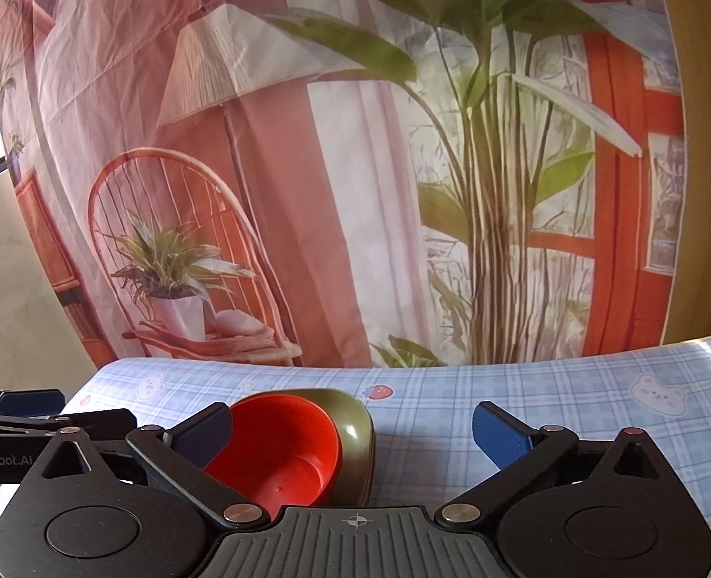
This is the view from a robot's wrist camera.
Question: distance camera the point at (x=313, y=292)
I need it in mm.
Answer: 496 millimetres

Question: Based on this photo, what's the distance between the point at (x=510, y=248) and the point at (x=522, y=377)? I need it in mm.
Answer: 137 millimetres

Question: Check whether the distance from the camera to the point at (x=514, y=332) is below 800 millimetres. Return a boolean.
Answer: true

Question: Could you estimate how far the point at (x=84, y=265) is from the camera? I need it in mm.
Answer: 649 millimetres

Question: From the camera, how far is the point at (x=391, y=28)? I need it in mm.
Answer: 296 millimetres

